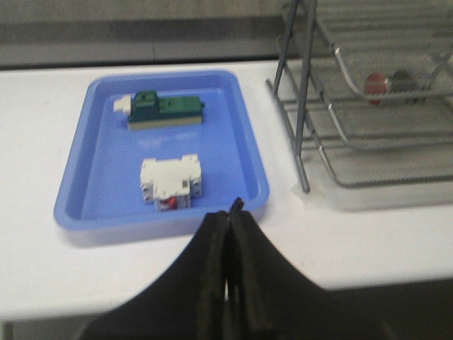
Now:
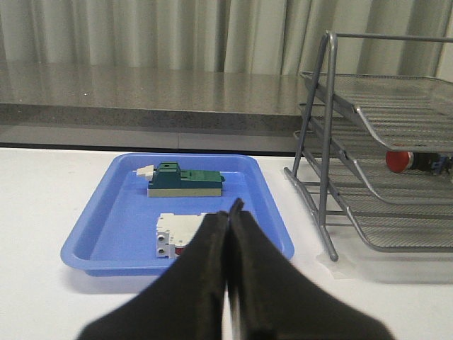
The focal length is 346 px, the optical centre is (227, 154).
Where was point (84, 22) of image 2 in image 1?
out of view
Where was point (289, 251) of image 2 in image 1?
[264, 195]
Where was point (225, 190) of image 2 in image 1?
[205, 116]
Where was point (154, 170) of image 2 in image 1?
[131, 105]
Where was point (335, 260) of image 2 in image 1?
[308, 191]
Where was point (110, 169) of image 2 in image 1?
[86, 102]
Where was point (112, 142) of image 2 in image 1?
[82, 58]
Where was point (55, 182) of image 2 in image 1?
[32, 117]
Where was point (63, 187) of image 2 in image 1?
[42, 123]
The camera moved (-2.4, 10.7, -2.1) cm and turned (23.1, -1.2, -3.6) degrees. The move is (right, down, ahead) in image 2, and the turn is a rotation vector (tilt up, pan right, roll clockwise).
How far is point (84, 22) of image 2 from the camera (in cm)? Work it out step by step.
Match in image 1: out of view, so can't triangulate
Depth by eye ≈ 105.9 cm
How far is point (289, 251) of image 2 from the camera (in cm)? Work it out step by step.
Match in image 1: (264, 195)
Lens distortion: small
Corrected for the turn = (264, 195) rotated by (-23.1, 1.2, 3.6) degrees = (270, 356)
Parallax in y = 356 - 251 = 105 px
Pixels from centre = 356 - 154 = 202 px
Depth = (focal length × move down - pixels from centre × move ahead) / parallax = (346 × 10.7 - 202 × (-2.1)) / 105 = (3702.2 - (-424.2)) / 105 = 4126.4 / 105 = 39.3 cm
